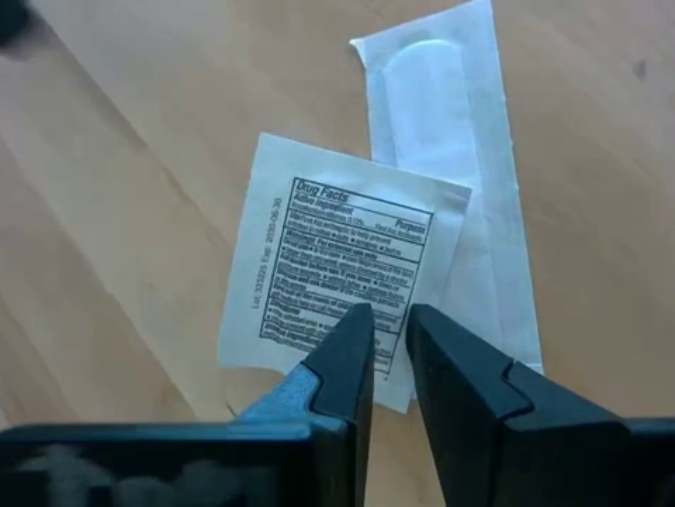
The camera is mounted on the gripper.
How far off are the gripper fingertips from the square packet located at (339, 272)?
20 millimeters

